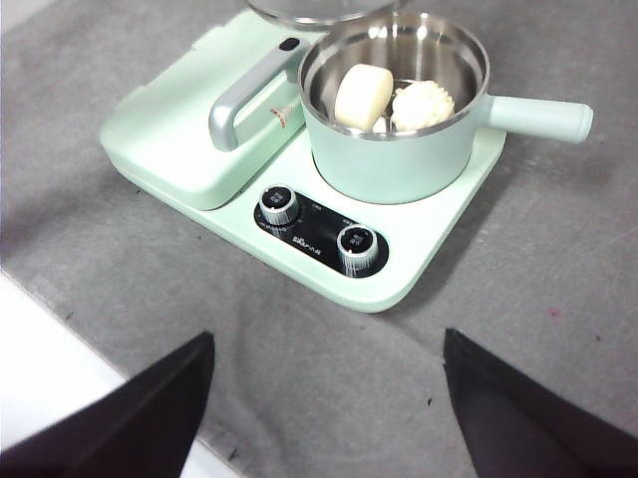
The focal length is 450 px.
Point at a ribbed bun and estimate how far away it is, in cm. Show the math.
Position in the image: (424, 105)
Edges: (392, 106), (454, 106)
Size in pixels = 454 - 392 = 62 px
Actual size ≈ 5.1 cm
Distance = focal length · actual size / size in pixels = 450 · 5.1 / 62 = 37.0 cm
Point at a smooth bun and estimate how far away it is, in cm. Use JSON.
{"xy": [361, 97], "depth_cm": 38.8}
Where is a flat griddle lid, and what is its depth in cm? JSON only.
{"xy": [180, 130], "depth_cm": 43.6}
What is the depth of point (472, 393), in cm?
10.0
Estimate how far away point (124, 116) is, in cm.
46.0
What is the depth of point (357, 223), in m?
0.391
